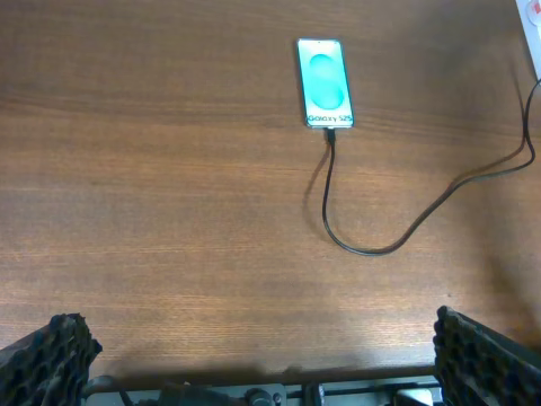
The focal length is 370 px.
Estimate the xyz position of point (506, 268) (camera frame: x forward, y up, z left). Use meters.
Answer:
(0.510, -0.092, -0.330)

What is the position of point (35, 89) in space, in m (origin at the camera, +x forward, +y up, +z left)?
(0.459, 0.144, 0.299)

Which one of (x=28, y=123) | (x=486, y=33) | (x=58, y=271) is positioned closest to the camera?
(x=58, y=271)

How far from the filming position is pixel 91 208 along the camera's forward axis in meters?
0.430

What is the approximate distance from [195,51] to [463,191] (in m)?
0.435

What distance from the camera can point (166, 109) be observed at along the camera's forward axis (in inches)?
19.02

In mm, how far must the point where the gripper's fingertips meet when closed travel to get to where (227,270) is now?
350

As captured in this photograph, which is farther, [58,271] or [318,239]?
[318,239]

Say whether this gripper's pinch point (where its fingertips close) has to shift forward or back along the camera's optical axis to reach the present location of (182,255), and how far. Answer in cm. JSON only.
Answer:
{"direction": "forward", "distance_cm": 33.9}

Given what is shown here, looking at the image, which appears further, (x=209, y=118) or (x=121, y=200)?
(x=209, y=118)

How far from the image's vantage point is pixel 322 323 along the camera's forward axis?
1.449 ft

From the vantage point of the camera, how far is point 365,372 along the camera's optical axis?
434 mm

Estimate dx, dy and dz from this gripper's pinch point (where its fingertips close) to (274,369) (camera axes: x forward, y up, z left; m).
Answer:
(0.322, -0.156, -0.007)

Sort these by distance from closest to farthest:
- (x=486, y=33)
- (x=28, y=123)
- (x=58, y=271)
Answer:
(x=58, y=271)
(x=28, y=123)
(x=486, y=33)

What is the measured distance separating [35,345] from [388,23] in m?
0.665

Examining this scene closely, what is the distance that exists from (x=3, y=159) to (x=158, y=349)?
28.8 cm

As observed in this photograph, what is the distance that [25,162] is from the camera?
1.412 feet

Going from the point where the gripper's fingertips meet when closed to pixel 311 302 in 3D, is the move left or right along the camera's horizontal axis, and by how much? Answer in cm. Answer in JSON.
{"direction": "right", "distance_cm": 5.2}

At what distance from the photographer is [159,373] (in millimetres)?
394

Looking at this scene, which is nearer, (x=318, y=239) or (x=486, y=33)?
(x=318, y=239)

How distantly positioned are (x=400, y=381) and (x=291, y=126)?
34.8 cm

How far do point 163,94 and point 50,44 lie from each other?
16.4cm

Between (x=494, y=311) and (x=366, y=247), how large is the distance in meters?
0.194

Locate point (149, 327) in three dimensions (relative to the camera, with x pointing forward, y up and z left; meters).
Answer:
(0.405, -0.139, 0.135)

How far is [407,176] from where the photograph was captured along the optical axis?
52.1 cm

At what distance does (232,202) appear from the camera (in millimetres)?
464

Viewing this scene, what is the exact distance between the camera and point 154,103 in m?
0.483
